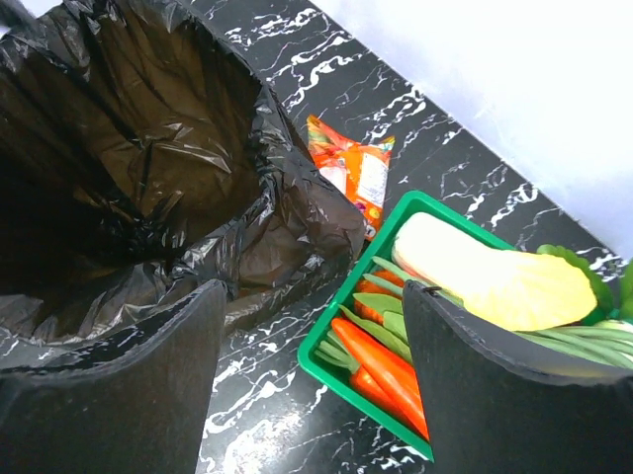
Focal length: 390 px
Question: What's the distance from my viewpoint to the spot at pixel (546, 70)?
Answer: The spot at pixel (546, 70) sits about 0.422 m away.

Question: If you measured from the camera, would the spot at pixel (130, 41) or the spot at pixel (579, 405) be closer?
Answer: The spot at pixel (579, 405) sits closer.

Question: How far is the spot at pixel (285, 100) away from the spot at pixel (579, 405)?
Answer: Around 0.591 m, point to point.

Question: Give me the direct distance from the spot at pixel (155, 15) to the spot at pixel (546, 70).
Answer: Close to 0.397 m.

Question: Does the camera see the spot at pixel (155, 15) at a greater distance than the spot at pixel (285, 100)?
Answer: No.

